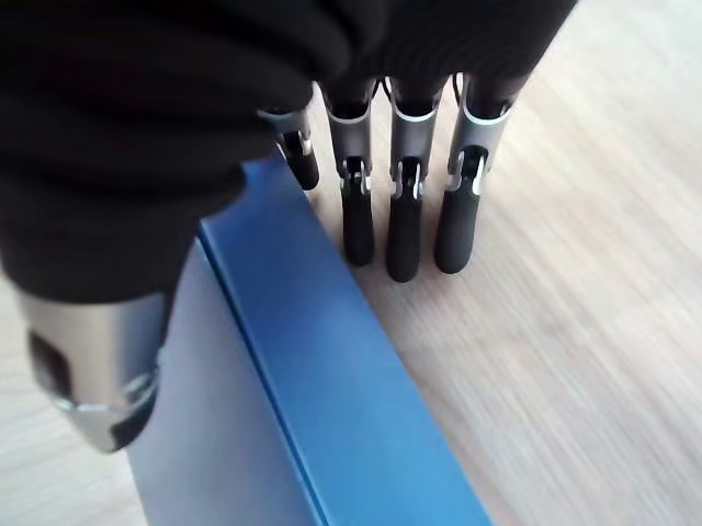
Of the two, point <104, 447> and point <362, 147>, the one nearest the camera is point <104, 447>.
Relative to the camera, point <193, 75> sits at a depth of 4.8 centimeters.
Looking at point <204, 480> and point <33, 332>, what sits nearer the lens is point <33, 332>.
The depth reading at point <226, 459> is 12.6 centimeters.
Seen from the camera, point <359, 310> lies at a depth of 11.9 centimeters.
